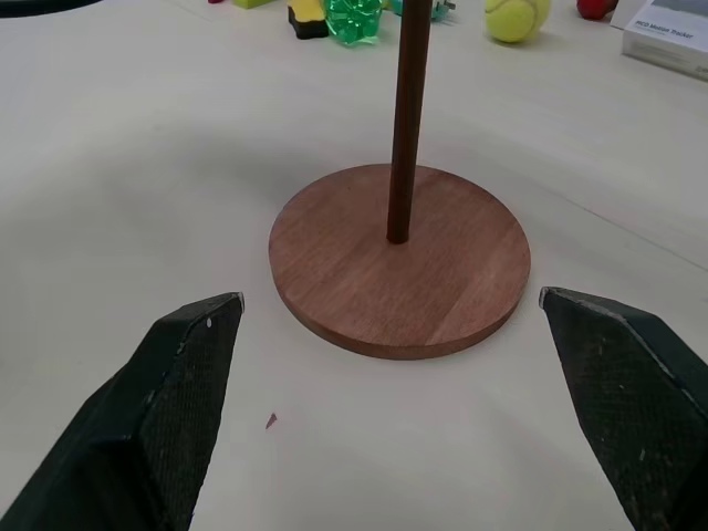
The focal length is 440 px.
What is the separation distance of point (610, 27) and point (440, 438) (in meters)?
0.539

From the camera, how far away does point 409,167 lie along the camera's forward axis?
0.204 meters

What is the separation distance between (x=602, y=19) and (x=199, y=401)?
0.627 m

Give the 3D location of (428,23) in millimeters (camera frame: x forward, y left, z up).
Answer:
(163, -30, 91)

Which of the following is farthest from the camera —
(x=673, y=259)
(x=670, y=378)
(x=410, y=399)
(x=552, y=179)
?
(x=552, y=179)

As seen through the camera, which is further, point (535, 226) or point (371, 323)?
point (535, 226)

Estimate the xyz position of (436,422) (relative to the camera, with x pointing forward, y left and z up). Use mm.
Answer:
(178, -36, -64)

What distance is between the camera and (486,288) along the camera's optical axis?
0.710 feet

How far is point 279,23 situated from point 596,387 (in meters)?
0.547

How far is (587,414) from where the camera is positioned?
0.272 feet

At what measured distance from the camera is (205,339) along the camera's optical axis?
0.079 m

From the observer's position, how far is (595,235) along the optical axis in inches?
10.14

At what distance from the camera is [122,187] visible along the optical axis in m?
0.292

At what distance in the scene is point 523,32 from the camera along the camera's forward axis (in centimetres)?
44.5

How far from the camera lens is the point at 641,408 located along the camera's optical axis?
68 mm

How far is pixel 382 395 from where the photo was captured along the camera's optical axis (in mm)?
188

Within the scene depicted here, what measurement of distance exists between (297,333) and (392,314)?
47 mm

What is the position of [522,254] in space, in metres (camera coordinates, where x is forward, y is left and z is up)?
(0.233, -0.093, 0.006)

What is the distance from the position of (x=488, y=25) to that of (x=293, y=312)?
1.339ft

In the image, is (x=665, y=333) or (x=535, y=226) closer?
(x=665, y=333)

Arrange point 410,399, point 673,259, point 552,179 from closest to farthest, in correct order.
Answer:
point 410,399 < point 673,259 < point 552,179

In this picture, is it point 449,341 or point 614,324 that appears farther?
point 449,341
